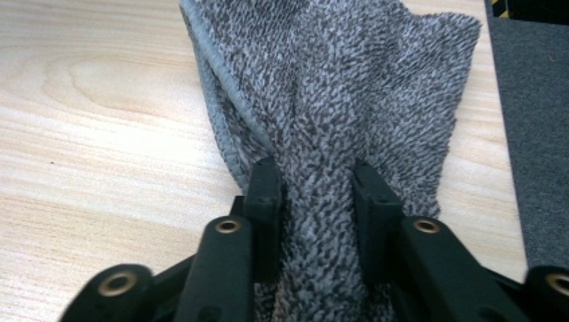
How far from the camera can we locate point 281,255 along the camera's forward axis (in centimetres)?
7.7

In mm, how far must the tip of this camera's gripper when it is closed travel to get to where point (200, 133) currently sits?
54

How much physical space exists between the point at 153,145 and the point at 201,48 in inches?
1.96

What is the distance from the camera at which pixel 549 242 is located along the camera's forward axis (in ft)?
2.248

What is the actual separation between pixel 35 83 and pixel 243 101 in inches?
4.90

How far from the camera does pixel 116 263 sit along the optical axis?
108mm

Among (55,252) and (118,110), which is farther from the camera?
(118,110)

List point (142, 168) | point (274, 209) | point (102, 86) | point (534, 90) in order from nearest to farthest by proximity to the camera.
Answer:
point (274, 209)
point (142, 168)
point (102, 86)
point (534, 90)

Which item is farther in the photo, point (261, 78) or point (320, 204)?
point (261, 78)

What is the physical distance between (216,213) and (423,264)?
0.080 metres

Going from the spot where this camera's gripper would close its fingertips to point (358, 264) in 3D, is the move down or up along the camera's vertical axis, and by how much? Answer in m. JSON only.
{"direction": "down", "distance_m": 0.020}

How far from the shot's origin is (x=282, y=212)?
7.9 centimetres

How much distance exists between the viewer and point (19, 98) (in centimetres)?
14.3

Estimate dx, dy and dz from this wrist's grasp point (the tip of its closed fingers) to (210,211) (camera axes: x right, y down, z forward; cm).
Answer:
(-3.8, 1.4, 0.4)

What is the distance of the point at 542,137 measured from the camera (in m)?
0.802

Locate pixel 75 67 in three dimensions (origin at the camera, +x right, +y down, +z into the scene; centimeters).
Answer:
(-10.9, -4.9, 15.1)

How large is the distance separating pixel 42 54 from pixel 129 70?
0.052 m

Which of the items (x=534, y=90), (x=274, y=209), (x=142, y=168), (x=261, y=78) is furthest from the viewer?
(x=534, y=90)

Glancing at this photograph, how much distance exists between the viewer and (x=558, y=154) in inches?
30.65

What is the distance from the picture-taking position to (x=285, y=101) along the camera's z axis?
99 millimetres

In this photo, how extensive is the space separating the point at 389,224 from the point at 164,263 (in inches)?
3.22

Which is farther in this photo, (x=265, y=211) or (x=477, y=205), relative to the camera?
(x=477, y=205)

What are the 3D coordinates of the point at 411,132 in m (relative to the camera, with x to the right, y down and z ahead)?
(0.042, -0.009, 0.097)

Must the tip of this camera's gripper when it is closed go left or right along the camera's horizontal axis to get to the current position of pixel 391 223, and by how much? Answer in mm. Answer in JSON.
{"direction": "right", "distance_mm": 18}

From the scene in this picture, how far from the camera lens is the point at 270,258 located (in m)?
0.073

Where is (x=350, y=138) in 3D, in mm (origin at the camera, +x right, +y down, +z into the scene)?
(20, -7, 87)

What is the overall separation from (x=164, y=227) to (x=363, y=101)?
0.087 meters
